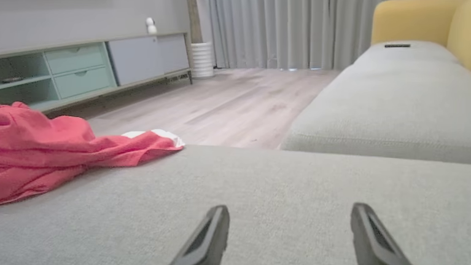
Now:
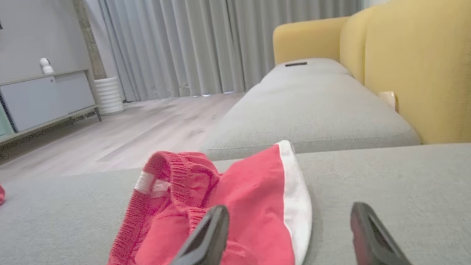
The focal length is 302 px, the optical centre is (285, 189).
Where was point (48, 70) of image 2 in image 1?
[152, 30]
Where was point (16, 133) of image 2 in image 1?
[118, 86]
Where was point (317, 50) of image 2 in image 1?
[422, 32]
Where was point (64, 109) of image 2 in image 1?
[161, 69]
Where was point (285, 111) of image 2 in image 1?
[389, 101]
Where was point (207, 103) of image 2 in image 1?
[293, 78]
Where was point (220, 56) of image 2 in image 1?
[312, 30]
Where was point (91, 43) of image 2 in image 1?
[192, 7]
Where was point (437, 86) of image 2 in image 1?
out of view
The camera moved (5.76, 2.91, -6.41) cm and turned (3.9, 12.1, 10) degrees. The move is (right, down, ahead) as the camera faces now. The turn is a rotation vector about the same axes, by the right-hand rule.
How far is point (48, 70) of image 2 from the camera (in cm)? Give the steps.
Match in image 1: (152, 30)
Lens distortion: too large to triangulate
Depth: about 276.4 cm
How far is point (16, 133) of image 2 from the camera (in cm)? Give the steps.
Match in image 1: (118, 86)
Lens distortion: too large to triangulate
Depth: about 208.9 cm
